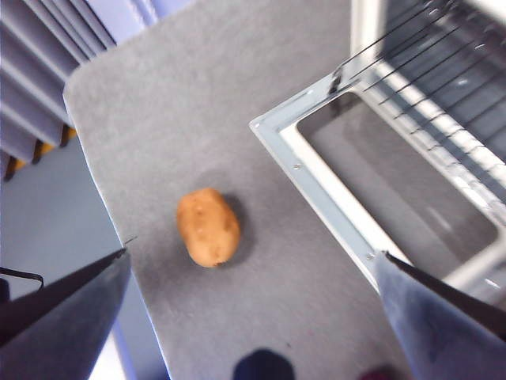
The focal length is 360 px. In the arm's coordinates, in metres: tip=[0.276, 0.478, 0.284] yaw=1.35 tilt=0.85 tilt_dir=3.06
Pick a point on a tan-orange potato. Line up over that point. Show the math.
Tan-orange potato: at (207, 226)
Going straight down, the gripper lands at: (297, 329)
Offset right in the picture: about -0.088 m
Offset up in the picture: about 0.095 m
Picture right, in the arm's axes = (cos(yaw), sin(yaw)) = (cos(1.35), sin(1.35)) = (0.219, 0.976)
Picture up, in the arm's axes = (-sin(yaw), cos(yaw)) = (-0.976, 0.219)
Move = offset right * picture right + offset up * picture up = -0.088 * (0.219, 0.976) + 0.095 * (-0.976, 0.219) = (-0.112, -0.065) m
Goal = tip + move = (0.276, 0.478) + (-0.112, -0.065) = (0.164, 0.413) m
Length of the move = sqrt((-0.112)^2 + (-0.065)^2) = 0.129 m
Lined up already (within 0.02 m)? 0.129 >= 0.02, so no
